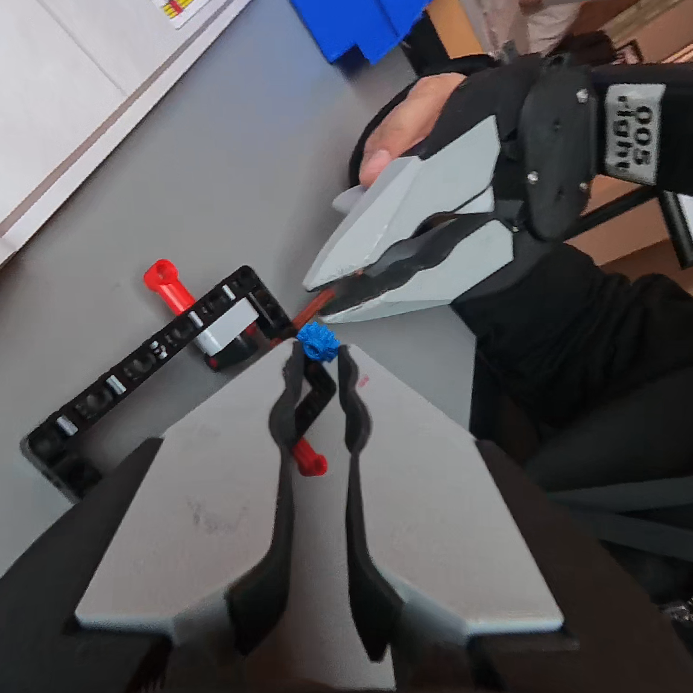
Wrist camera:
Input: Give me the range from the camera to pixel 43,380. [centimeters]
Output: 12.2 centimeters
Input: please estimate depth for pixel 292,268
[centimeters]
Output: 23.6 centimeters
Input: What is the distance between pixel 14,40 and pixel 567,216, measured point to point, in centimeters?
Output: 23.0 centimeters
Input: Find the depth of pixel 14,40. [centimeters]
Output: 15.2 centimeters
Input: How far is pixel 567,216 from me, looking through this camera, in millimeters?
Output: 249 millimeters
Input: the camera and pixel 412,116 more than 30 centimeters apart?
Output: No
